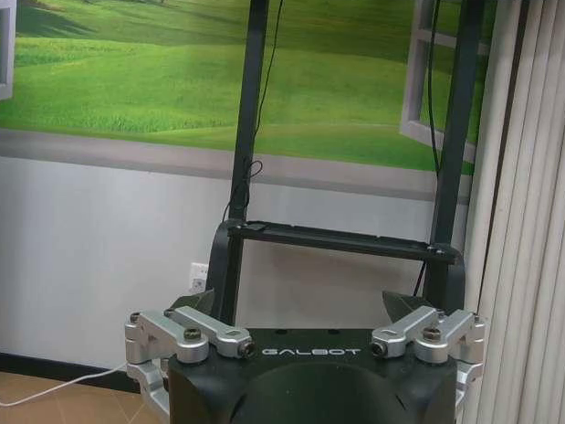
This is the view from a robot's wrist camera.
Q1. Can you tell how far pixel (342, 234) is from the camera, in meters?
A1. 0.925 meters

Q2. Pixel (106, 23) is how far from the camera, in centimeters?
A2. 104.5 centimeters

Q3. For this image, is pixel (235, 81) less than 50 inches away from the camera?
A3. yes

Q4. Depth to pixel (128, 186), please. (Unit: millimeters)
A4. 1070 millimeters

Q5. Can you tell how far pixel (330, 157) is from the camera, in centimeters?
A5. 101.8 centimeters

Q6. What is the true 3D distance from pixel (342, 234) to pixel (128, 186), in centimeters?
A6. 65.1 centimeters

